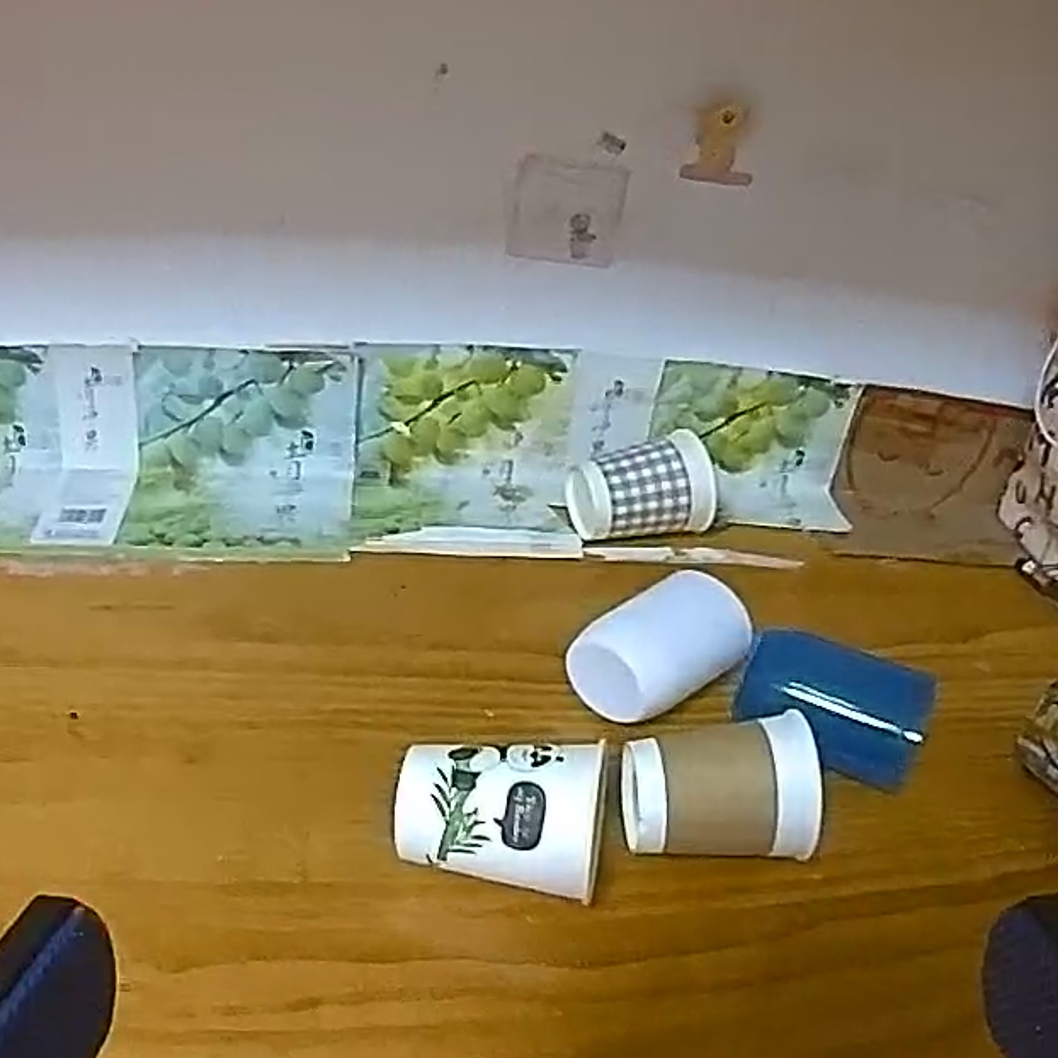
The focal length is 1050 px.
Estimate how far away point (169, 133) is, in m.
0.565
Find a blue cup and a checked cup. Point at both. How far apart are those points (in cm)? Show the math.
Blue cup: pixel (836, 703), depth ≈ 51.1 cm
Checked cup: pixel (643, 485), depth ≈ 66.8 cm
Gap across the image ≈ 15.0 cm
Depth gap = 66.8 − 51.1 = 15.7 cm
Straight-line distance = √(gap across the image² + depth gap²) = √(15.0² + 15.7²) = 21.7 cm
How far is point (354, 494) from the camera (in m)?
0.703
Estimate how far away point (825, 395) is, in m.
0.735
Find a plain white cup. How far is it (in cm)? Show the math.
Location: (657, 643)
Edges: (580, 699), (739, 598)
Size in the image = √((739 − 580)² + (699 − 598)²) = 188 px
Physical size ≈ 10.3 cm
Distance from the camera = focal length × physical size / size in the image = 1050 × 10.3 / 188 = 57.5 cm
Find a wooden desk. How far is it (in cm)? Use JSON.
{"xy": [62, 762], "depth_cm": 47.1}
